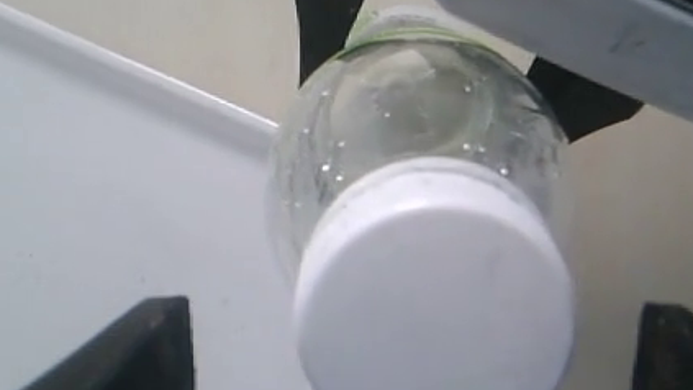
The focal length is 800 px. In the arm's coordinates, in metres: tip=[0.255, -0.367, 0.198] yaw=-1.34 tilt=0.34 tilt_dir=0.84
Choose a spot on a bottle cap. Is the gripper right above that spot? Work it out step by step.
Bottle cap: at (436, 305)
Spot straight below the gripper: (423, 360)
Error right in the image ≈ 0.003 m
Error up in the image ≈ 0.010 m
Image right, in the arm's axes = (cos(yaw), sin(yaw)) = (cos(-1.34), sin(-1.34)) = (0.229, -0.973)
Image up, in the arm's axes = (-sin(yaw), cos(yaw)) = (0.973, 0.229)
Move = error right × image right + error up × image up = 0.003 × (0.229, -0.973) + 0.010 × (0.973, 0.229) = (0.010, -0.001) m
Goal = tip + move = (0.255, -0.367) + (0.010, -0.001) = (0.265, -0.368) m
Distance to move = √(0.010² + (-0.001)²) = 0.010 m
Lined up (within 0.02 m)? 0.010 < 0.02, so yes
